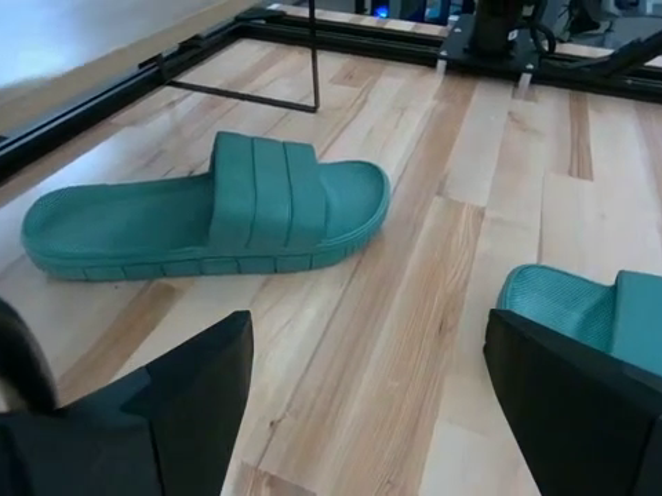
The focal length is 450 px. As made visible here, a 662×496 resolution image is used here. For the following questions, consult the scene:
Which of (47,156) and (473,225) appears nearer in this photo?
(473,225)

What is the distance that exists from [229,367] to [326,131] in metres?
0.412

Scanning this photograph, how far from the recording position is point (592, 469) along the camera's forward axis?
0.069 metres

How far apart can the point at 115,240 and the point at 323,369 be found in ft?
0.544

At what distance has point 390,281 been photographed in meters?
0.312

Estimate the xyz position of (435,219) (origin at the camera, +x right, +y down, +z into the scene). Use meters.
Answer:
(0.085, -0.023, 0.364)

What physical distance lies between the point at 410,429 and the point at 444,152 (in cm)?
29.5

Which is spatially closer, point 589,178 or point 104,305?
point 104,305

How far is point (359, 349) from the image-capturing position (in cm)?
26.9

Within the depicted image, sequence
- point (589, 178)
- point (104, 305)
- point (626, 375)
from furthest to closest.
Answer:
point (589, 178) > point (104, 305) > point (626, 375)

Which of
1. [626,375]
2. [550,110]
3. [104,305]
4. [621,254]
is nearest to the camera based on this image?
[626,375]

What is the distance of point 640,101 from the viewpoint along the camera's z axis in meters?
0.541

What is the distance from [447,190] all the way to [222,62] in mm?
388

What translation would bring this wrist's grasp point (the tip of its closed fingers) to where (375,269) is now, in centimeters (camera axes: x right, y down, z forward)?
(2.2, -0.5, 21.1)

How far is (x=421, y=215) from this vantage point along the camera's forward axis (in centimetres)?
36.9

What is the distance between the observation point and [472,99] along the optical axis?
538mm

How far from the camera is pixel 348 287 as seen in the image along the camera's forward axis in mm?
307

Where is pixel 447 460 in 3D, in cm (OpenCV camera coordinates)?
(5.8, 10.6, 22.0)

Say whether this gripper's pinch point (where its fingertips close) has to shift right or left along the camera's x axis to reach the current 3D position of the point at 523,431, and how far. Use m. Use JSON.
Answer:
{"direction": "right", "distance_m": 0.028}

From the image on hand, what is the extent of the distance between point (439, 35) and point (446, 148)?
28.9 cm

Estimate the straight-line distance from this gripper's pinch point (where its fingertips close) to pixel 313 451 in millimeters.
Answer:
141

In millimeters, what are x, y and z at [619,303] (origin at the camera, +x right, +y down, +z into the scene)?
(152, 30, 234)

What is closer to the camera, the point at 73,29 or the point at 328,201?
the point at 73,29

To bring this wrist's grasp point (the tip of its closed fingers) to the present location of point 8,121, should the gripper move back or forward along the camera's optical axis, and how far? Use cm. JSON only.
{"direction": "forward", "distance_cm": 7.4}

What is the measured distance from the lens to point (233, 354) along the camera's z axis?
3.48 inches

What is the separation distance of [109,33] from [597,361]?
27.6cm

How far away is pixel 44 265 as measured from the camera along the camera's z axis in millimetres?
287
